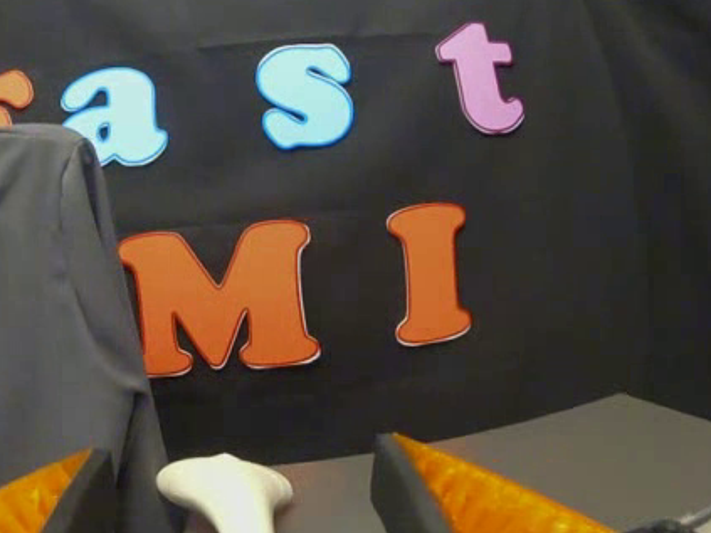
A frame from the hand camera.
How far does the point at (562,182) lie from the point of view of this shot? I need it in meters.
about 1.220 meters
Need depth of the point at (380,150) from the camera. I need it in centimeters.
about 115.1 centimeters
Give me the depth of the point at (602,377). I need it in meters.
about 1.239 meters
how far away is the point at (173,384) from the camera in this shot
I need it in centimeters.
about 106.9 centimeters
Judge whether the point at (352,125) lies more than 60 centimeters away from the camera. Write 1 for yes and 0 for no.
1
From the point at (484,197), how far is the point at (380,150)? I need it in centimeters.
about 26.6 centimeters
